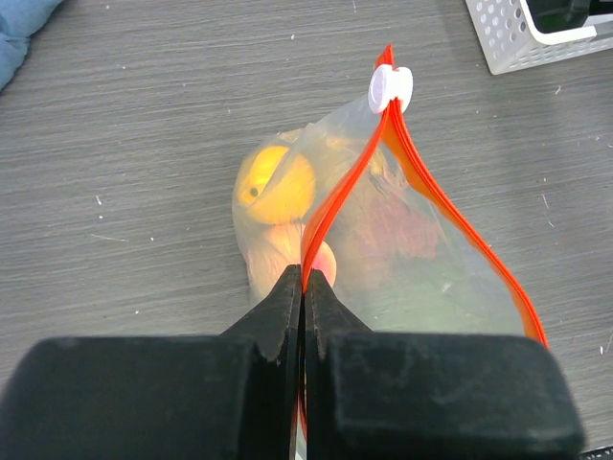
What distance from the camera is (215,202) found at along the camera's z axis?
0.39 m

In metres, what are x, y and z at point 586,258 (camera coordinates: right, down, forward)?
(0.312, 0.030, 0.414)

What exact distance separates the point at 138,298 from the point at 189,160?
148mm

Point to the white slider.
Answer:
[390,88]

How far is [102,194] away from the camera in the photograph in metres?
0.38

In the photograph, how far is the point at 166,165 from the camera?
0.39 metres

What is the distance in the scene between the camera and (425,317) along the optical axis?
1.309 ft

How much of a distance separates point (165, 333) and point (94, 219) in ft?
0.44

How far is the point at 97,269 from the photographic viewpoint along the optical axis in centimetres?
36.8

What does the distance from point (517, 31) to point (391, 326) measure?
0.33 meters

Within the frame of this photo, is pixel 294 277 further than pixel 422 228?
No

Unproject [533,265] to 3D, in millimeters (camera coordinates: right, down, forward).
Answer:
(248, 38, 408)

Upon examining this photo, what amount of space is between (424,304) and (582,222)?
206 mm

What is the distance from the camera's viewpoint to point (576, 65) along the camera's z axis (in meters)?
0.44

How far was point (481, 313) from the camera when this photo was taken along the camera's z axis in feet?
1.33

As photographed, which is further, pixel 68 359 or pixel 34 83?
pixel 34 83

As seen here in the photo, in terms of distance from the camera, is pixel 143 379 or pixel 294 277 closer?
pixel 143 379

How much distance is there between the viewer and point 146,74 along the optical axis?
397 millimetres

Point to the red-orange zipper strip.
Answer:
(350, 177)
